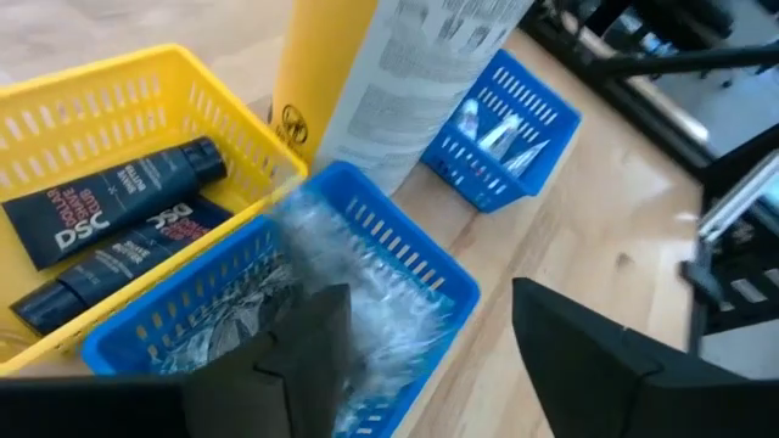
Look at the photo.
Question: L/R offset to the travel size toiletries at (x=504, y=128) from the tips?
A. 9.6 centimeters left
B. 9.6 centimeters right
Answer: B.

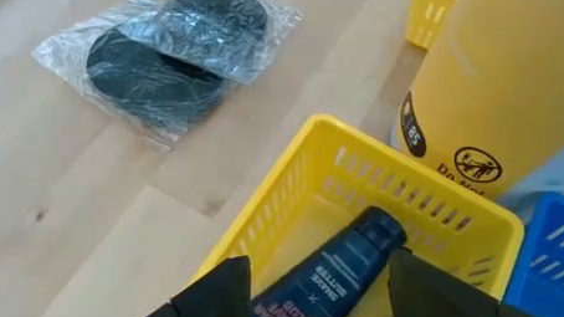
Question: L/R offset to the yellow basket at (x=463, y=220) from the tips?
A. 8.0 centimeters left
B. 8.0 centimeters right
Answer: B.

